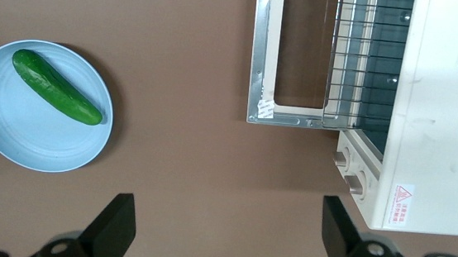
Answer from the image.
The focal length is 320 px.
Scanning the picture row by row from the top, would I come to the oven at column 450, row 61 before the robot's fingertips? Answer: Yes.
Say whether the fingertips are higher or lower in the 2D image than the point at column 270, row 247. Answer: Higher.
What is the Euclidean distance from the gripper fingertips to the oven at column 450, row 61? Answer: Roughly 278 mm.
